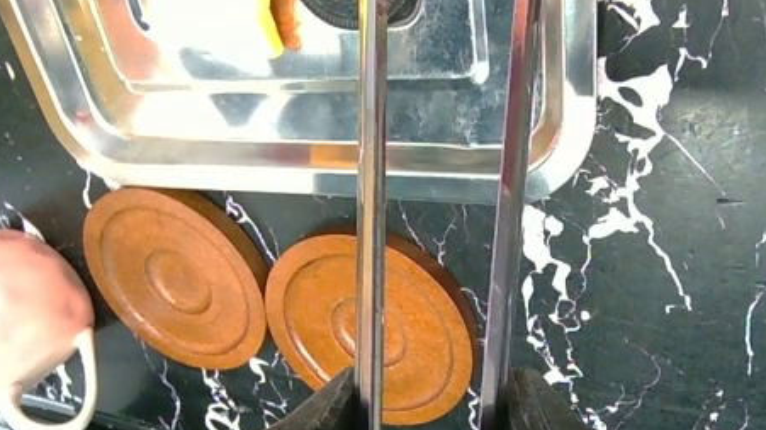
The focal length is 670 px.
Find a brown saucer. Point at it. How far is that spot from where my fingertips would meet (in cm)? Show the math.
Where the fingertips would meet: pixel (435, 380), depth ~ 14.9 cm
Brown saucer: pixel (177, 269), depth ~ 34.5 cm
Ahead = object depth - fingertip depth = 34.5 - 14.9 = 19.6 cm
Right of the fingertips ~ -14.5 cm
Down from the fingertips ~ -3.5 cm
Total distance = sqrt(ahead**2 + right**2 + down**2) = sqrt(19.6**2 + (-14.5)**2 + (-3.5)**2) = 24.6 cm
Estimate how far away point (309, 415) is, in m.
0.110
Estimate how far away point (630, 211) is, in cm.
25.5
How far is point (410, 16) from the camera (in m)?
0.242
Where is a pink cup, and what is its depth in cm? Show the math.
Location: (7, 303)
Edges: (11, 231), (11, 429)
Size in pixels = 429 - 231 = 198 px
Real size ~ 11.0 cm
Depth = focal length * real size / size in pixels = 670 * 11.0 / 198 = 37.2 cm
